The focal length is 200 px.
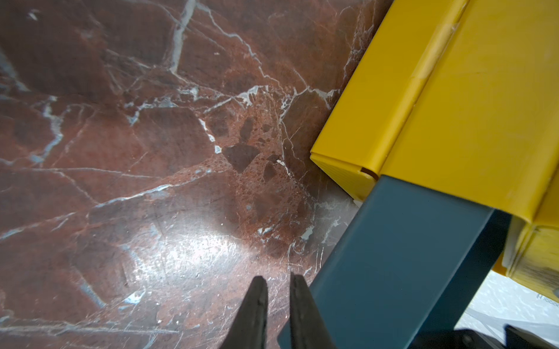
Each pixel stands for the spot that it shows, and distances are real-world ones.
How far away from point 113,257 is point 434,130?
0.228 m

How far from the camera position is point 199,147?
0.146m

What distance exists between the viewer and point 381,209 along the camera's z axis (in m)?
0.134

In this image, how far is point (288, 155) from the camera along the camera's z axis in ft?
0.642

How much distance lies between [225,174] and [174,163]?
3.9 cm

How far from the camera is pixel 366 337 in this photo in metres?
0.111

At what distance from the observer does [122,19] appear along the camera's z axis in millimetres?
106

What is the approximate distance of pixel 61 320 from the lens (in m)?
0.125

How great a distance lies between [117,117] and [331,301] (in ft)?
0.553

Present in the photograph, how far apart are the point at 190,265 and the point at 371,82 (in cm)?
21.9

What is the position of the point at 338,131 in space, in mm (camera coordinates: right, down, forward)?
(55, -37, 184)

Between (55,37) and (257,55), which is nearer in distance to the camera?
(55,37)

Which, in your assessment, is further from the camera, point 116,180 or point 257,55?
point 257,55

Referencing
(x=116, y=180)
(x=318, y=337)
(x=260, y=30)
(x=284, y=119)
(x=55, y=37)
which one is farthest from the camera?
(x=284, y=119)

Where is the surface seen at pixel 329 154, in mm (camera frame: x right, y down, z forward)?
(45, -17, 180)

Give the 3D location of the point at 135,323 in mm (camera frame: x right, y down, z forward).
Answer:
(-111, 108, 152)

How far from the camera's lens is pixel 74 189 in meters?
0.113

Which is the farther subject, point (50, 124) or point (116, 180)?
point (116, 180)

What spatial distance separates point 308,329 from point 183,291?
14.7cm

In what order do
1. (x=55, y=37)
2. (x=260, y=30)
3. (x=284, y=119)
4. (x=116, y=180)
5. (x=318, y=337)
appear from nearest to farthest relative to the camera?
1. (x=318, y=337)
2. (x=55, y=37)
3. (x=116, y=180)
4. (x=260, y=30)
5. (x=284, y=119)

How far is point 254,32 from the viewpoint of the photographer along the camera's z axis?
14.7 cm

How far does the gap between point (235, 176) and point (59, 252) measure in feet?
0.375

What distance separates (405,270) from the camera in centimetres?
11.2
